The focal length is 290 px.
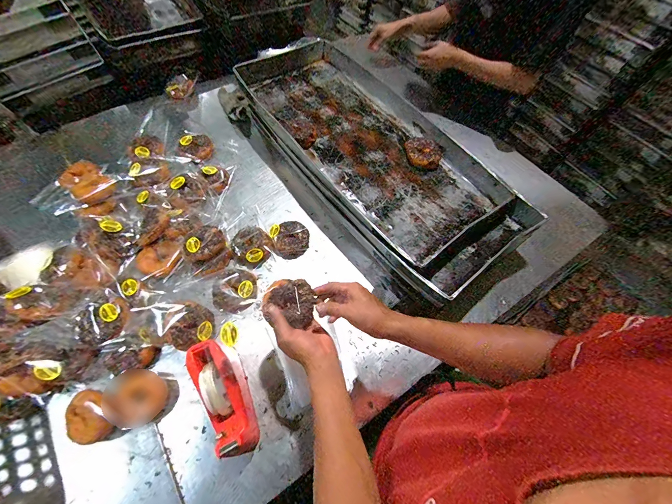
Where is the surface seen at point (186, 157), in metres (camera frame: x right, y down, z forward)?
(-0.453, -0.286, 0.886)

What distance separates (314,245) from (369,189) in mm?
209

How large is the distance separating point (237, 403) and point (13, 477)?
0.430 m

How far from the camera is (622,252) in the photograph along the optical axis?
2.102ft

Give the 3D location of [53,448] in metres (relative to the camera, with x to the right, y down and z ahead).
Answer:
(-0.543, 0.378, 0.563)

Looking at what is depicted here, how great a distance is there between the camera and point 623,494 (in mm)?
160

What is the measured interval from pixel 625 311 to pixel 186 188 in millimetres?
1103

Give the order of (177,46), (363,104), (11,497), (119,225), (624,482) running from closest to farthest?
(624,482), (11,497), (119,225), (363,104), (177,46)

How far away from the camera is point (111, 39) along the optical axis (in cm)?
115.6

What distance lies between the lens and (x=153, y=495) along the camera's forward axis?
54.0 cm

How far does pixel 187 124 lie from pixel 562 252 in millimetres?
1200

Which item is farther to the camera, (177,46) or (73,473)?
(177,46)

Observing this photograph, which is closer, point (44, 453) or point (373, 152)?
point (44, 453)

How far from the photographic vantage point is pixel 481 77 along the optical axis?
3.157 ft

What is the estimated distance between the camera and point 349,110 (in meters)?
0.949

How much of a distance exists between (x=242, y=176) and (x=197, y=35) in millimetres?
773

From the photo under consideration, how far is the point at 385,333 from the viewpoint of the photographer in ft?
1.485

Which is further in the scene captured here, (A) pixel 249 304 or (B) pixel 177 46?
(B) pixel 177 46

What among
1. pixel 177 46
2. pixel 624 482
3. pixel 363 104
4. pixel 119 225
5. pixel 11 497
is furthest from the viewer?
pixel 177 46

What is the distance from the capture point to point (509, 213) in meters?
0.747

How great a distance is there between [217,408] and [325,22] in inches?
54.74

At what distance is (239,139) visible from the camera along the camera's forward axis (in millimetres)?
974

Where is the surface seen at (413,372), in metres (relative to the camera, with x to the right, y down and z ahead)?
(0.171, 0.265, 0.645)
